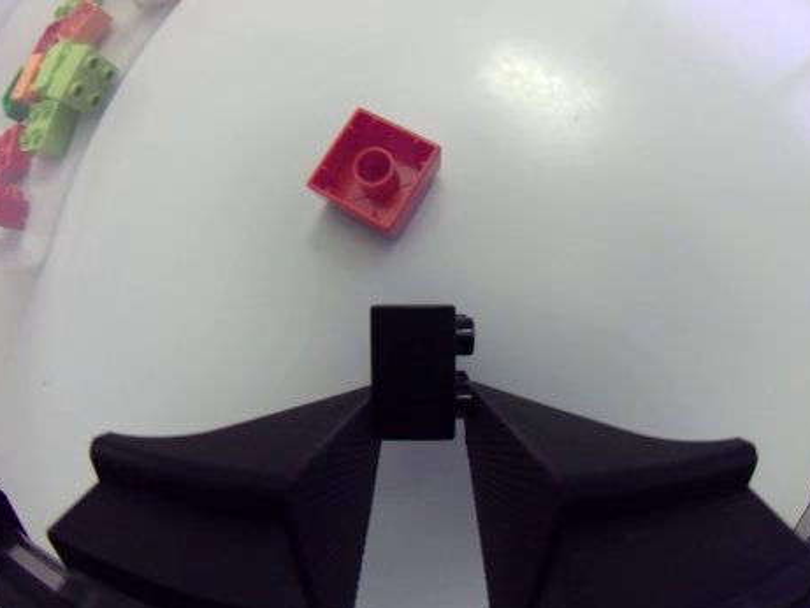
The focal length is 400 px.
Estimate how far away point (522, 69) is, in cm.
14.3
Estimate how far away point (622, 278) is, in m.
0.137
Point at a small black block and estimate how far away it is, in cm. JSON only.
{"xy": [413, 354], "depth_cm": 9.5}
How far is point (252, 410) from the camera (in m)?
0.140
